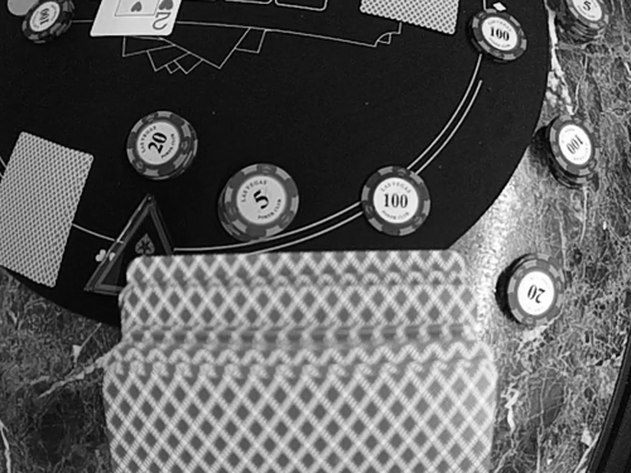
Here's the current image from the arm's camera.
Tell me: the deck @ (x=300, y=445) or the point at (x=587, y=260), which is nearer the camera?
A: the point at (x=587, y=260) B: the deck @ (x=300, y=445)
B
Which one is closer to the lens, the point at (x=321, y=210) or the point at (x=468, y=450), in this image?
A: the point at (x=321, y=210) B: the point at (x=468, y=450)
B
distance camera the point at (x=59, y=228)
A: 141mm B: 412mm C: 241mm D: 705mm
C
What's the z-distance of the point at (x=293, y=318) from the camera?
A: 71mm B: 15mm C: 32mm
A
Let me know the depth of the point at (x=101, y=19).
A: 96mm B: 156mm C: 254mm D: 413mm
C
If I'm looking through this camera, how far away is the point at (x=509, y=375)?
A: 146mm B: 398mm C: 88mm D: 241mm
D
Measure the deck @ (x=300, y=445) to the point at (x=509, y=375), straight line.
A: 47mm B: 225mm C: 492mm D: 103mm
B
